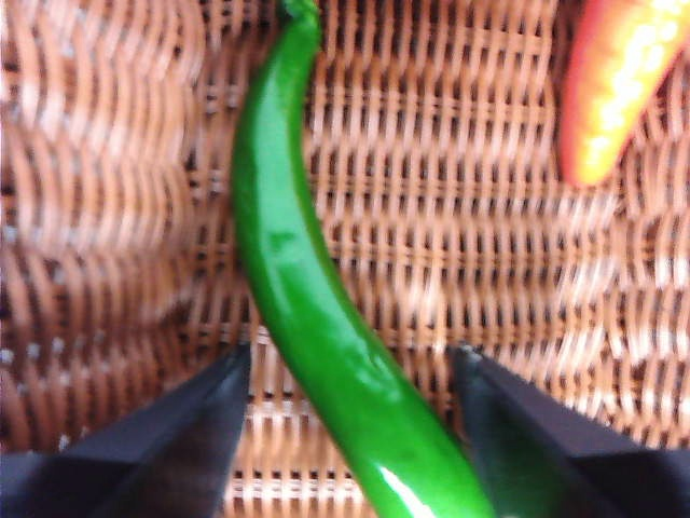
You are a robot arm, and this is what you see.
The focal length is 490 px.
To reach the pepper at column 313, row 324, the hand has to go left.
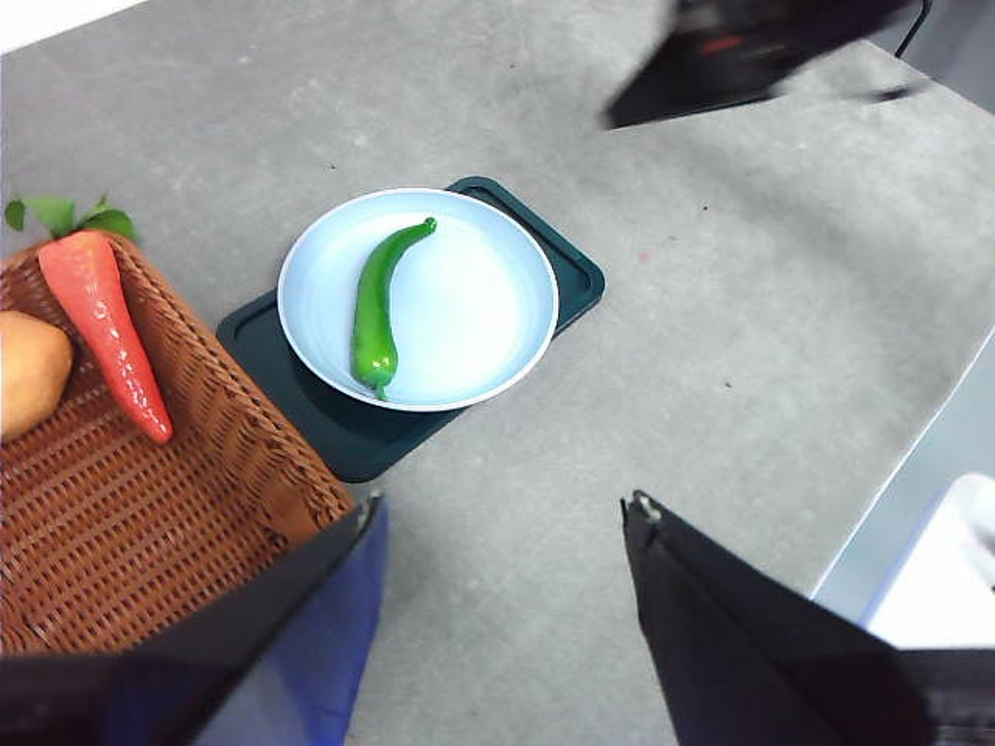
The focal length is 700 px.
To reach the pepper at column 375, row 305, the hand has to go left.
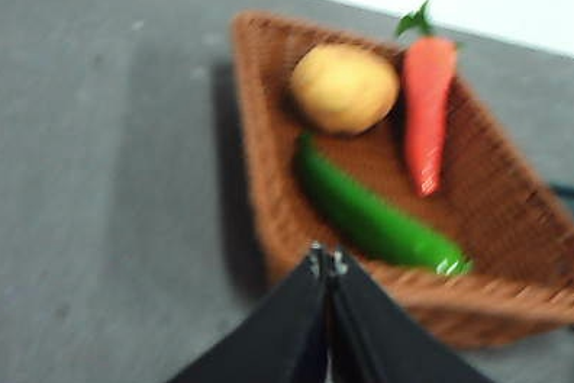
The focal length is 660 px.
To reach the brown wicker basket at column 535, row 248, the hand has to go right.
